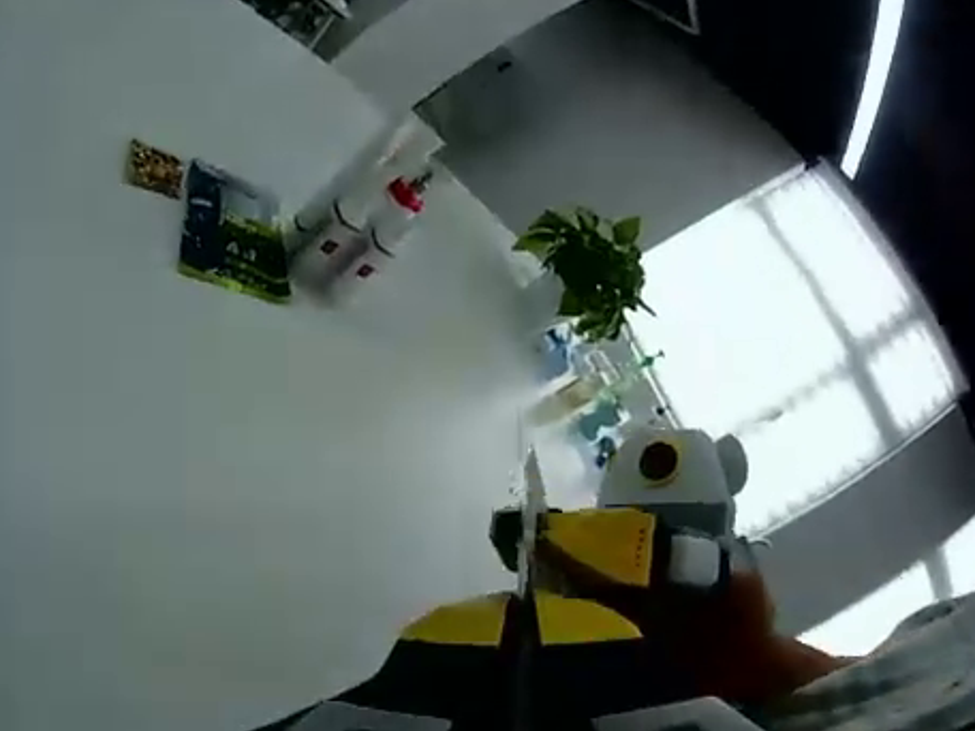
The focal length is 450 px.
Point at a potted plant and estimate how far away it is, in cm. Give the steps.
Location: (586, 251)
Endpoints: (564, 214), (627, 311)
Size in the image = sqrt((627 - 564)**2 + (311 - 214)**2) = 116 px
Real size ~ 31.1 cm
Distance = focal length * real size / size in the image = 450 * 31.1 / 116 = 120.6 cm
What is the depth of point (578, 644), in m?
0.080
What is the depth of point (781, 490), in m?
2.099
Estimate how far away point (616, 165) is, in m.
2.597
